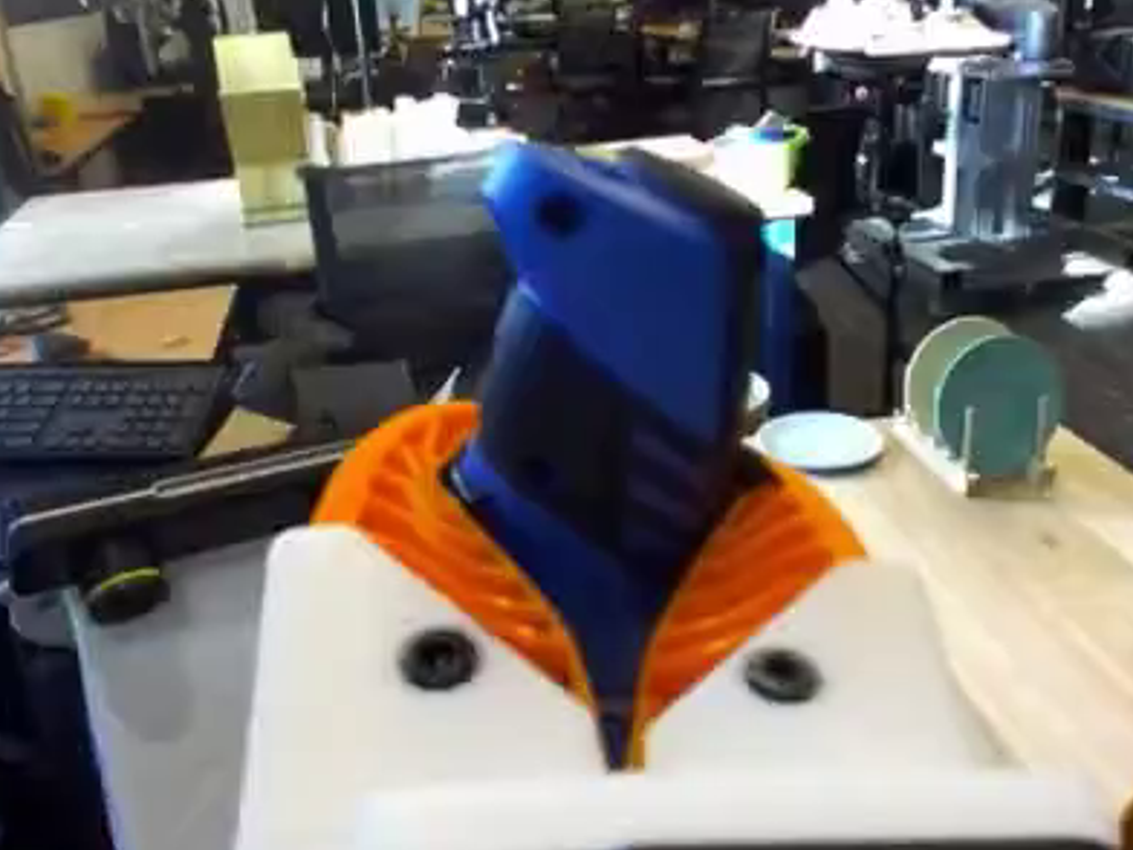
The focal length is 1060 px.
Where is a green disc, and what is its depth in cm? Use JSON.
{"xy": [1001, 383], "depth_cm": 86.4}
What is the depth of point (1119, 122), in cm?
430.7
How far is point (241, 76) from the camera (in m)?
2.390
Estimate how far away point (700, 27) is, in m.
4.747
